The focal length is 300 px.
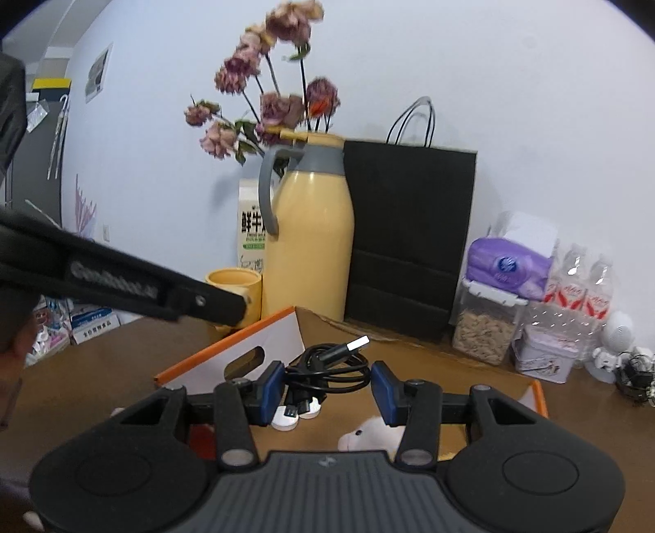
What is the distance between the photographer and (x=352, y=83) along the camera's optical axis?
0.554 metres

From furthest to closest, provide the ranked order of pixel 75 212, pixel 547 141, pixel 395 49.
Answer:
pixel 75 212 → pixel 395 49 → pixel 547 141

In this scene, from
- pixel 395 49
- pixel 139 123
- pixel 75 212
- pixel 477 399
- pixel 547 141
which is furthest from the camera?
pixel 75 212

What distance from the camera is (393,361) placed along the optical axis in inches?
14.39

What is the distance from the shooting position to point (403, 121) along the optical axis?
530 millimetres

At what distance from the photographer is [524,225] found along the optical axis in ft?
1.404

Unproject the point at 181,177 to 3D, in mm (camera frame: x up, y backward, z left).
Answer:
(394, -876, 488)

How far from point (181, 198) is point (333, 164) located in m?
0.707

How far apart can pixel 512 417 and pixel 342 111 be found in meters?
0.678

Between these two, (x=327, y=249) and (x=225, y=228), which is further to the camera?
(x=225, y=228)

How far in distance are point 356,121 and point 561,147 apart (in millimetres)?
432

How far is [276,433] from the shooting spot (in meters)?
0.283

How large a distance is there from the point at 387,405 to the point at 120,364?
0.393 m

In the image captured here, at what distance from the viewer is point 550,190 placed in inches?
17.11

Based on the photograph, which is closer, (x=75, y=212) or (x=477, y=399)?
(x=477, y=399)

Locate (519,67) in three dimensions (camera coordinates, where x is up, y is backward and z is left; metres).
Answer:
(0.449, -0.378, -0.376)

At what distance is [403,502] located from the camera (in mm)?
43

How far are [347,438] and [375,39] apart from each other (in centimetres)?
74.2

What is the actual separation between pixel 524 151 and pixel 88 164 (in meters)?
2.046

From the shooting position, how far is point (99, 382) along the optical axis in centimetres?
29.6

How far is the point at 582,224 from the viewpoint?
0.417m

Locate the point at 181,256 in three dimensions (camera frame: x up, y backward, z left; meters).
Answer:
(0.136, -0.967, 0.509)

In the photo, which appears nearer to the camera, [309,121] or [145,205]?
[309,121]
